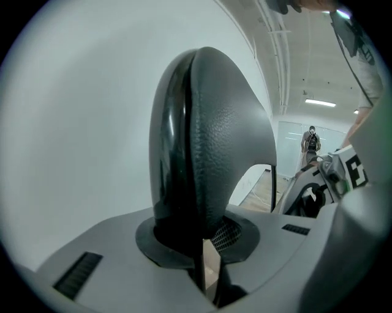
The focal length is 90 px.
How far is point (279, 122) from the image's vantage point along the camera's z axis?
2.86 m

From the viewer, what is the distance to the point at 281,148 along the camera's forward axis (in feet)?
9.49
